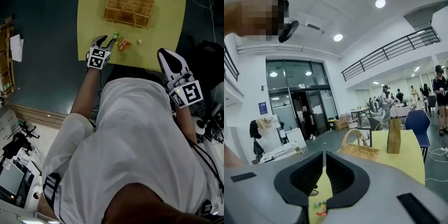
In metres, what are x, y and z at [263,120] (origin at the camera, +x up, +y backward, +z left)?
(-0.245, -1.777, 2.315)

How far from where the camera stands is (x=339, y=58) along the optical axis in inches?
194.06

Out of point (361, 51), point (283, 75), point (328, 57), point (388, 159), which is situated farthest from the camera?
point (328, 57)

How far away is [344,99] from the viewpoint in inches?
194.14

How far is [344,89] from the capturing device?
506.8cm

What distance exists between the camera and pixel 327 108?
435.0 cm

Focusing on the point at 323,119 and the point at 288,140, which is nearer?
the point at 288,140

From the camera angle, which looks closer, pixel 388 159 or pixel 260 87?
pixel 388 159

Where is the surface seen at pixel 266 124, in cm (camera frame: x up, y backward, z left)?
(-40.9, -179.5, 222.1)

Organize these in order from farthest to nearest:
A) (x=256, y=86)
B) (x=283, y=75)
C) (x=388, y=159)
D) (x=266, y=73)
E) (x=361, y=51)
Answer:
(x=361, y=51) > (x=283, y=75) > (x=266, y=73) > (x=256, y=86) > (x=388, y=159)

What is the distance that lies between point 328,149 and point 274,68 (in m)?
4.257

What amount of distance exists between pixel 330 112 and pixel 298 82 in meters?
2.418

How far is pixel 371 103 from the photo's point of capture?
6362 mm

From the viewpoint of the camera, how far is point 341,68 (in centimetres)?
514.4

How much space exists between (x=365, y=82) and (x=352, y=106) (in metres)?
1.839

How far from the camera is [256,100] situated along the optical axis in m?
1.840

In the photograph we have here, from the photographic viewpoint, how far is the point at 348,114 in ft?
13.860

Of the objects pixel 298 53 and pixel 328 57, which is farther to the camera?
pixel 328 57

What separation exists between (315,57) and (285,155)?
4.894 meters

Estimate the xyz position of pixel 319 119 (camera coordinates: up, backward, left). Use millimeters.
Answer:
(-369, -3885, 836)

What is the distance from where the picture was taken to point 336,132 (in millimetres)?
3633

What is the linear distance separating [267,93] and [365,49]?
5537mm

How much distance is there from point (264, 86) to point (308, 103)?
2.090 m
